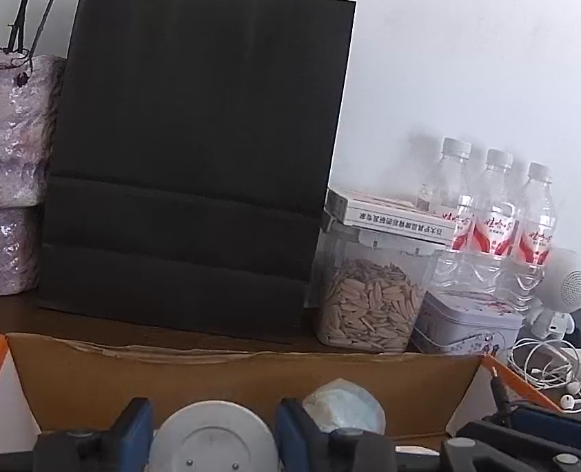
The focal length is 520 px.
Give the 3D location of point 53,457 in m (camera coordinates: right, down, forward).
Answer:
(-0.042, 0.040, 0.080)

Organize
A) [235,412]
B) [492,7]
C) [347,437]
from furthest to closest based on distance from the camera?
[492,7] → [235,412] → [347,437]

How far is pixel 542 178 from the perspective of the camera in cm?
58.3

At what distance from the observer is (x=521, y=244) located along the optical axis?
1.909 ft

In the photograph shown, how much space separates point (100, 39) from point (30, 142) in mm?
115

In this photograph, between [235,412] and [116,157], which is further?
[116,157]

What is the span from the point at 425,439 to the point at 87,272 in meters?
0.329

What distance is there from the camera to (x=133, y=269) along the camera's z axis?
0.457 metres

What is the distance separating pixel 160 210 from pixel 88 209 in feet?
0.219

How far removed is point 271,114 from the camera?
1.465 ft

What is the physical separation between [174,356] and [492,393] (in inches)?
8.76

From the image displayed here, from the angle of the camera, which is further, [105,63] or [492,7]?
[492,7]

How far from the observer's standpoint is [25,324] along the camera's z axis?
1.345ft

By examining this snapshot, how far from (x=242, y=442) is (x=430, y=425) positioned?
10.65 inches

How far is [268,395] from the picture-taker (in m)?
0.300

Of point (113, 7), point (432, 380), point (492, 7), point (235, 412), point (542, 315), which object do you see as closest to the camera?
point (235, 412)

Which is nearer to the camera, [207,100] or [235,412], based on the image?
[235,412]

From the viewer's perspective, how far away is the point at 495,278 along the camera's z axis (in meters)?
0.585

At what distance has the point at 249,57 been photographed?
0.438 meters

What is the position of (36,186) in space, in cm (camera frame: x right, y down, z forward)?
(-23.4, -5.0, 43.8)

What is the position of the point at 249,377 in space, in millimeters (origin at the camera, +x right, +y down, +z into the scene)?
(-23, 83, 293)

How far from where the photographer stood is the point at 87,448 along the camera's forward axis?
90 mm

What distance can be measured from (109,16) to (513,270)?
1.712ft
